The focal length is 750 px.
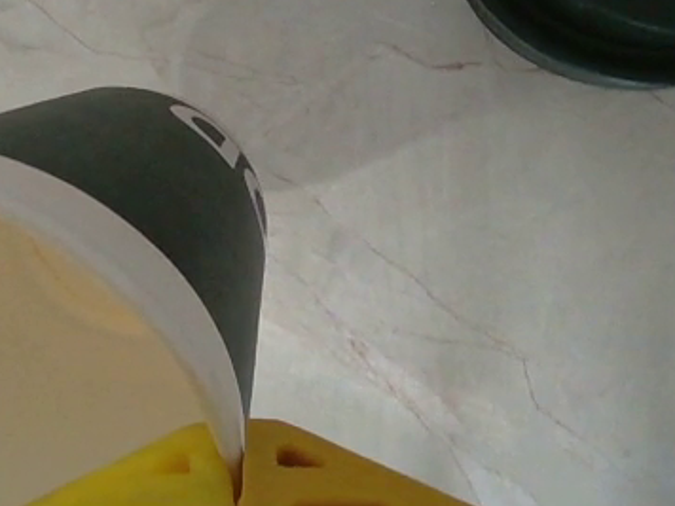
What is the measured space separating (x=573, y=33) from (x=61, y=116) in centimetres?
9.4

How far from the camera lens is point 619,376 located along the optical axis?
233 millimetres

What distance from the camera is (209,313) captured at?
88 millimetres

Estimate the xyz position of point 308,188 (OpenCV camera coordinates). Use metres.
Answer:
(-0.009, -0.020, 0.230)

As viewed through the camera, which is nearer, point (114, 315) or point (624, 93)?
point (114, 315)

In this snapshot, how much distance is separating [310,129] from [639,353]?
11.4 centimetres

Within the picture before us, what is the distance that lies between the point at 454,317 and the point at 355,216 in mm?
42

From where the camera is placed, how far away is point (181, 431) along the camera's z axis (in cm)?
8.8

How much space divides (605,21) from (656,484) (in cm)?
15.8

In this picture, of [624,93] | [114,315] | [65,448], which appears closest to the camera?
[65,448]

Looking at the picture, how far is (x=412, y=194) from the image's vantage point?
226 millimetres

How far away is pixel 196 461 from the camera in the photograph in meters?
0.081

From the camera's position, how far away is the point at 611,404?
0.236m

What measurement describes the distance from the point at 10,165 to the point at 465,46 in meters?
0.155

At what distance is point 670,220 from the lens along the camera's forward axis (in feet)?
0.716

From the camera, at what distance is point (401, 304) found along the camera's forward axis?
0.776ft

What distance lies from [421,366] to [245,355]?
0.481 feet

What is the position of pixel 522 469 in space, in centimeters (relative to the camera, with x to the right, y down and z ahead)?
(5.5, 6.6, 24.6)

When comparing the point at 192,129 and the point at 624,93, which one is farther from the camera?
the point at 624,93

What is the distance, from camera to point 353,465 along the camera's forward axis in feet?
0.266

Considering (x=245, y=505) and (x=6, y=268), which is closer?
(x=245, y=505)

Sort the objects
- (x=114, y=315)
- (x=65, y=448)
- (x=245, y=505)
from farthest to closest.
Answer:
(x=114, y=315)
(x=65, y=448)
(x=245, y=505)

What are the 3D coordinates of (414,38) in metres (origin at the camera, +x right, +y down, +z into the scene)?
(0.022, -0.061, 0.214)
